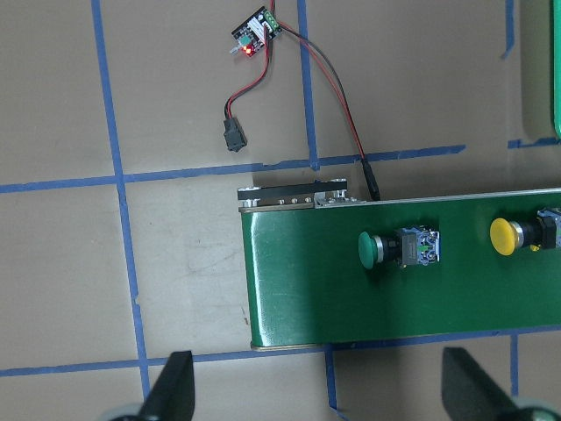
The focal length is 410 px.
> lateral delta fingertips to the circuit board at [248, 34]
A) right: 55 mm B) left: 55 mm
B) left: 55 mm
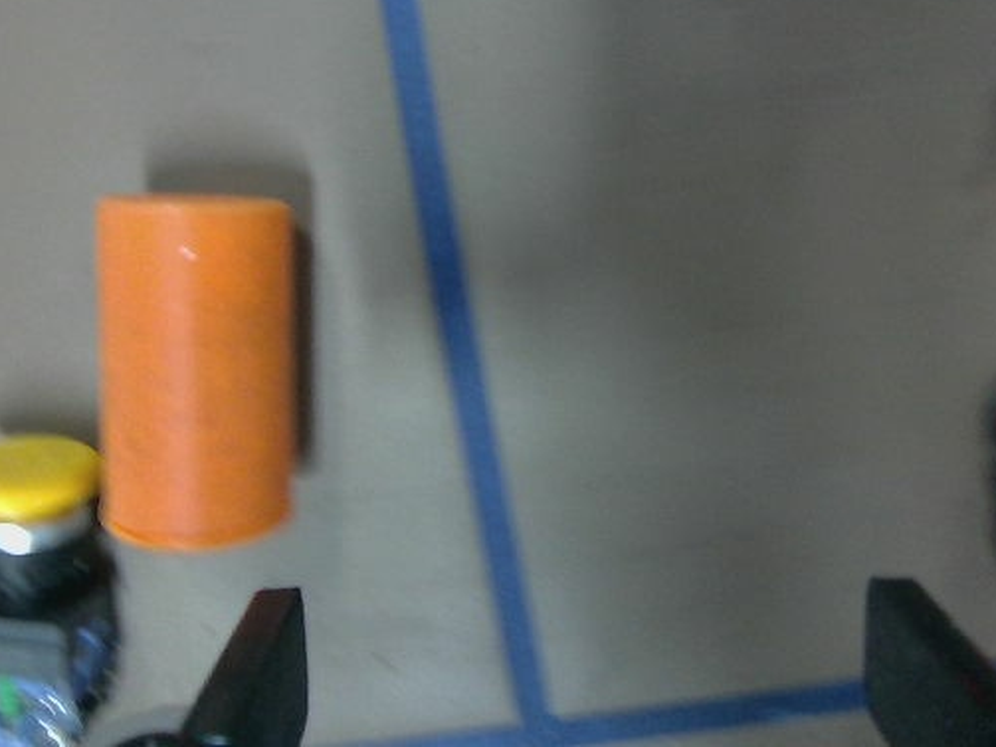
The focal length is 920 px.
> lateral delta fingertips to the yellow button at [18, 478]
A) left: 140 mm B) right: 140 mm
A) left: 140 mm
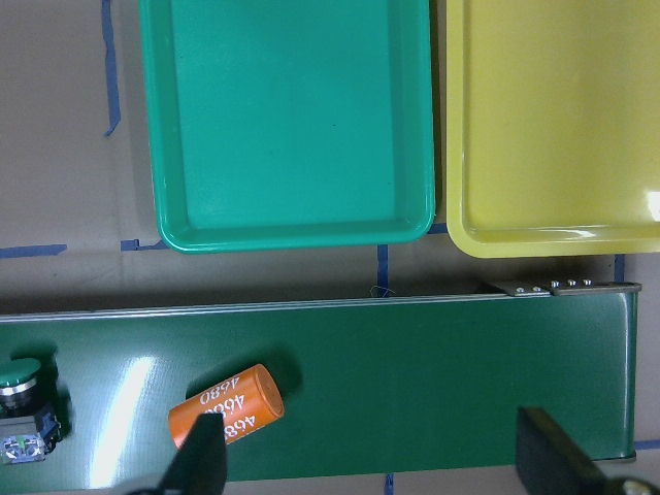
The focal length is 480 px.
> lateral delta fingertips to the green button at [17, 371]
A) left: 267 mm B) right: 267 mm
A) left: 267 mm
